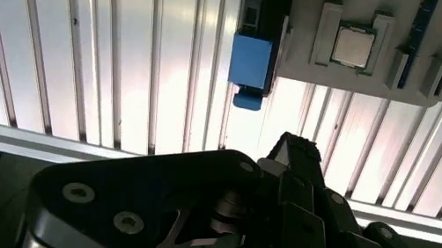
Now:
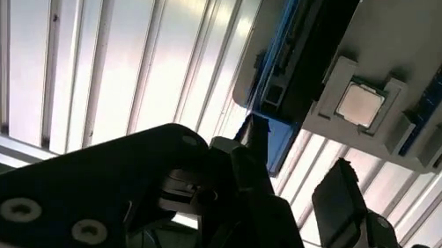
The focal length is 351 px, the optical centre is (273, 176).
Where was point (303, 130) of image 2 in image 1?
[306, 83]
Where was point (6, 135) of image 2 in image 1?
[50, 135]
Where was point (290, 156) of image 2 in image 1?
[299, 112]
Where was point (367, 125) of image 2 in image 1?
[363, 65]
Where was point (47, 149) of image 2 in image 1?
[85, 142]
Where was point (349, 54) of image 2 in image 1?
out of view
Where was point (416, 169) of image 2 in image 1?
[421, 103]
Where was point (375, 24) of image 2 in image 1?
out of view
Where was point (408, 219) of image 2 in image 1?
[424, 157]
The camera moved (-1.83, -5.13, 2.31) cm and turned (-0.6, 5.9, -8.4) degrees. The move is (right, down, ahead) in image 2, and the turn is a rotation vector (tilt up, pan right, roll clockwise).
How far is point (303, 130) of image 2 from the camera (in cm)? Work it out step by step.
Match in image 1: (306, 83)
Lens distortion: small
With the camera's turn undone = (306, 83) rotated by (0.6, -5.9, 8.4) degrees = (283, 83)
Shift in y = 83 - 130 = -47 px
Pixels from centre = 83 - 176 = -93 px
Depth = (focal length * move down - pixels from centre * move ahead) / shift = (351 * (-5.13) - (-93) * 2.31) / (-47) = (-1800.63 - (-214.83)) / (-47) = -1585.8 / (-47) = 33.7 cm
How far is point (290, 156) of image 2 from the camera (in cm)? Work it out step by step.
Match in image 1: (299, 112)
Lens distortion: small
With the camera's turn undone = (299, 112) rotated by (0.6, -5.9, 8.4) degrees = (272, 110)
Shift in y = 110 - 156 = -46 px
Pixels from centre = 110 - 176 = -66 px
Depth = (focal length * move down - pixels from centre * move ahead) / shift = (351 * (-5.13) - (-66) * 2.31) / (-46) = (-1800.63 - (-152.46)) / (-46) = -1648.17 / (-46) = 35.8 cm
